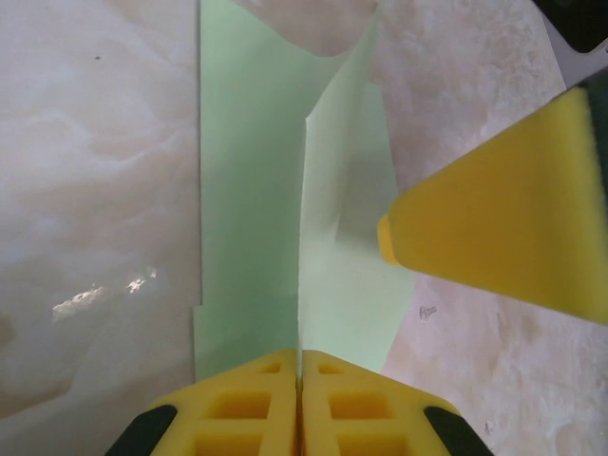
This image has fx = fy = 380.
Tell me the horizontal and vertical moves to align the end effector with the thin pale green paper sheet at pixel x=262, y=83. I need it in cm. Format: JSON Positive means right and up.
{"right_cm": -1.4, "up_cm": 6.1}
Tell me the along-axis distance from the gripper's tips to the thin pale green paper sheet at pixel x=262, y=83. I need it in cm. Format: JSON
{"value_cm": 6.9}
